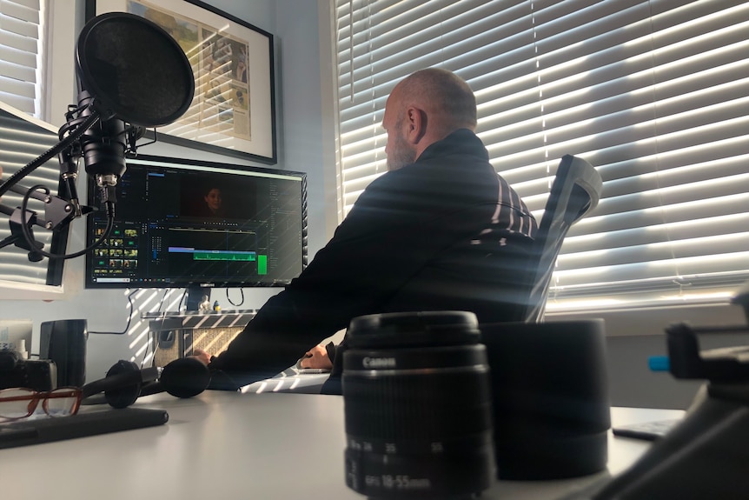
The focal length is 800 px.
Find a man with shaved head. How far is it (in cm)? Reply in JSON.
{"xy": [401, 240], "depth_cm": 137.9}
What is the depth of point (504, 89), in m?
1.939
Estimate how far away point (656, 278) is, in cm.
163.5
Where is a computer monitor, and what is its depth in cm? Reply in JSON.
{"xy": [200, 226], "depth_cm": 177.0}
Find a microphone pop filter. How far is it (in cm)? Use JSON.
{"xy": [134, 70], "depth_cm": 101.9}
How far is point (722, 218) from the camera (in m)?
1.577
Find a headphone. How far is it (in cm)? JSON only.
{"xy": [149, 381], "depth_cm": 109.0}
